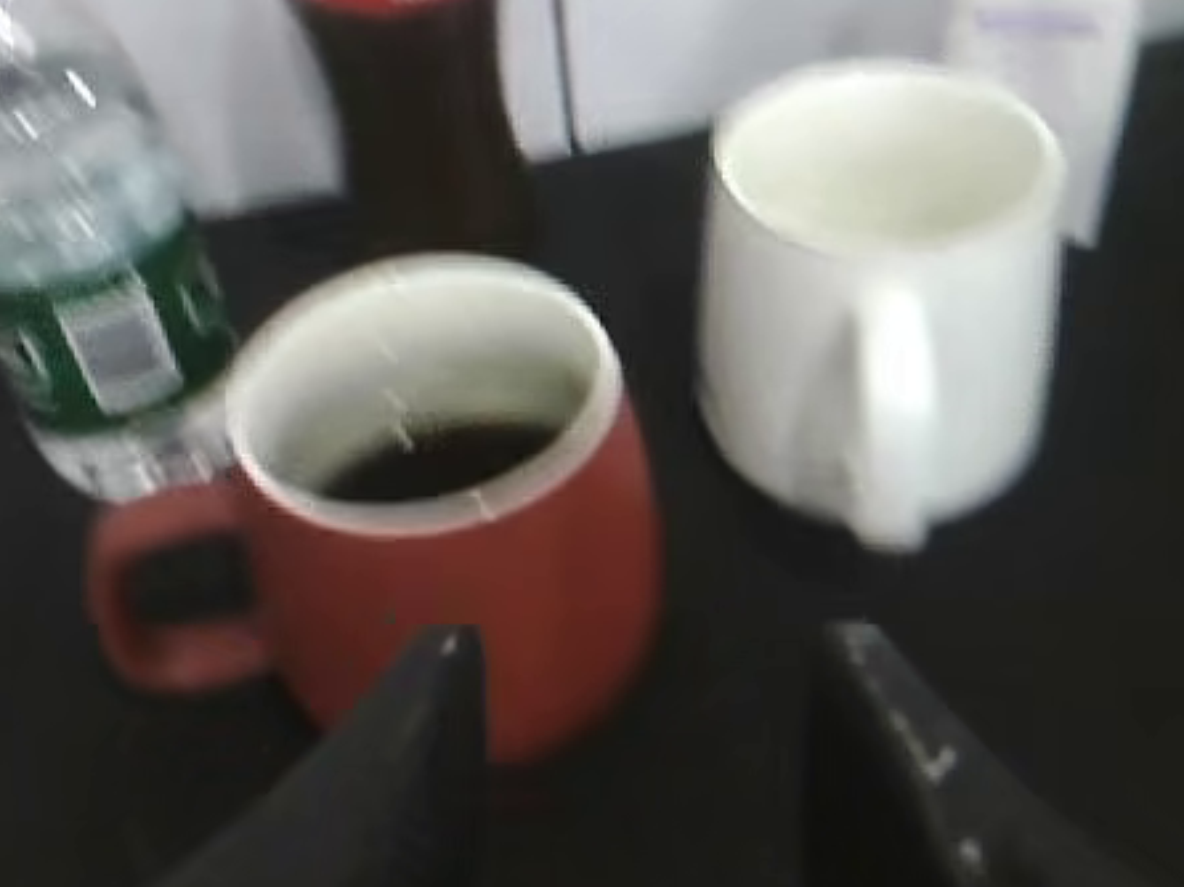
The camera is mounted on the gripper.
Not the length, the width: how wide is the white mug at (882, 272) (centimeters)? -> Around 8.3 centimetres across.
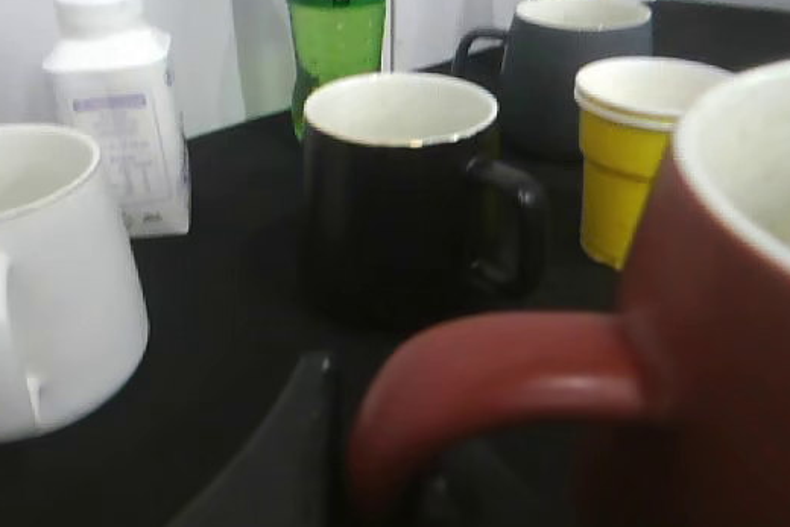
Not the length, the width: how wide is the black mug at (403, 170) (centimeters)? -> Around 9.5 centimetres across.
